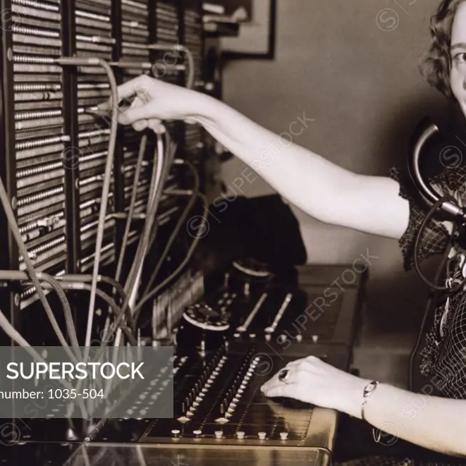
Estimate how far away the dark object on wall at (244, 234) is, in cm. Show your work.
Edges: (195, 254), (307, 254)
Physical size ≈ 36.8 cm
Size in pixels = 307 - 195 = 112 px
Focal length ≈ 760 px
Depth = focal length · physical size / size in pixels = 760 · 36.8 / 112 = 249.7 cm
